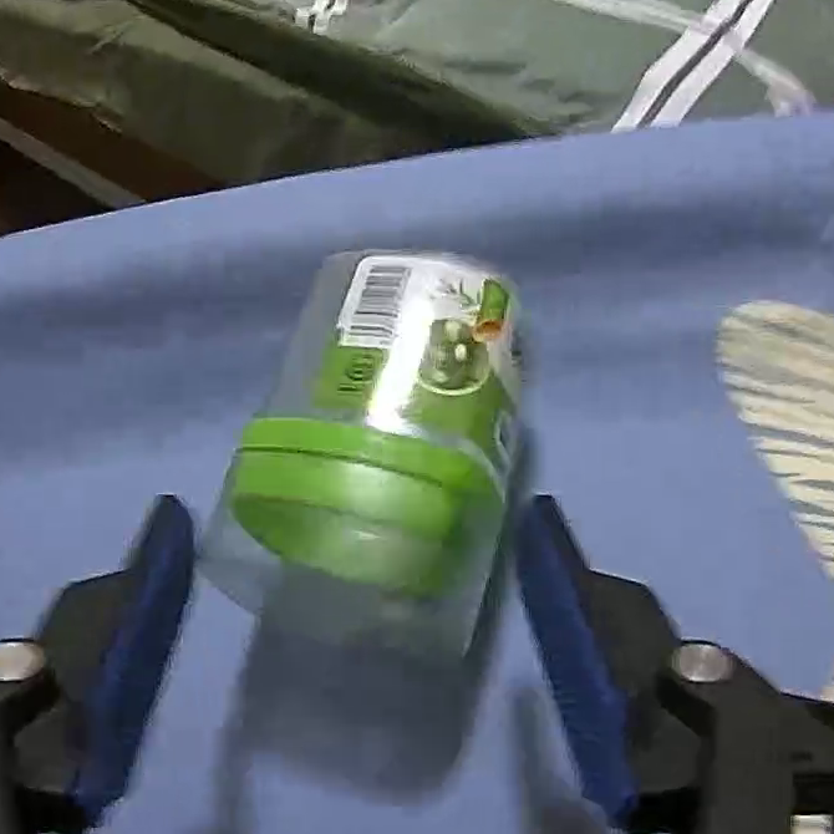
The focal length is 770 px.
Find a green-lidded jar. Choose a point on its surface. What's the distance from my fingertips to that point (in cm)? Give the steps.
Where the fingertips would meet: at (361, 538), depth ≈ 12.9 cm
Green-lidded jar: at (376, 472), depth ≈ 11.5 cm
Ahead = object depth - fingertip depth = 11.5 - 12.9 = -1.4 cm
Right of the fingertips ≈ 0.2 cm
Down from the fingertips ≈ -1.4 cm
Distance = sqrt(ahead^2 + right^2 + down^2) = sqrt((-1.4)^2 + 0.2^2 + (-1.4)^2) = 2.0 cm
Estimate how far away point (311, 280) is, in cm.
19.7
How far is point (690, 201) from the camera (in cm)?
18.4
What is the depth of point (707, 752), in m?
0.06
